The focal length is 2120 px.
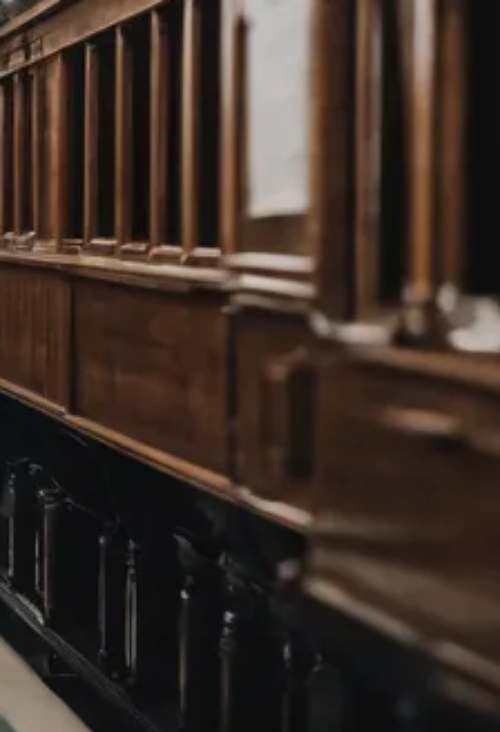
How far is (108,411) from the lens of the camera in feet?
21.4

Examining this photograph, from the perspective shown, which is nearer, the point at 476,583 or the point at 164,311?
the point at 476,583

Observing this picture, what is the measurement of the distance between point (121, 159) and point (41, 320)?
58.0 inches

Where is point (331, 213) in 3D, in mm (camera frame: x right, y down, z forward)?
(149, -280, 3879)

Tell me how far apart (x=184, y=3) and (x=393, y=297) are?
6.65 feet

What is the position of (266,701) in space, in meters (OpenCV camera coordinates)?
(0.04, 0.88, 5.64)

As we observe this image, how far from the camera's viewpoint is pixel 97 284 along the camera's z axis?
6.66m

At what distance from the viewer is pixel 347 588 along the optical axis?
146 inches

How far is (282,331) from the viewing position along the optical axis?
175 inches

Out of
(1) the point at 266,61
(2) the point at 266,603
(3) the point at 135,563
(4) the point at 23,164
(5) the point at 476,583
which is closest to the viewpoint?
(5) the point at 476,583

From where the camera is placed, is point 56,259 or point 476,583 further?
point 56,259

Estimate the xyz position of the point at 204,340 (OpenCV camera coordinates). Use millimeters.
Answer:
(-113, -63, 5216)

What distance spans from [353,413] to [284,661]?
1803 millimetres

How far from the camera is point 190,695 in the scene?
6.16 metres

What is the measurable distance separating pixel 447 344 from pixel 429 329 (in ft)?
0.26

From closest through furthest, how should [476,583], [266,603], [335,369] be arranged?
[476,583], [335,369], [266,603]

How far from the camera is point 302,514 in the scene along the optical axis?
14.1ft

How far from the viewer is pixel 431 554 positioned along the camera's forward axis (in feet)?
10.9

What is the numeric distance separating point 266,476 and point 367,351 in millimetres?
1023

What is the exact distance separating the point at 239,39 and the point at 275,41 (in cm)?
34

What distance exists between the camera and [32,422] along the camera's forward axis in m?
9.10

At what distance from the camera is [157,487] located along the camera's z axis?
21.5 ft

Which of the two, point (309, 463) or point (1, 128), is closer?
point (309, 463)
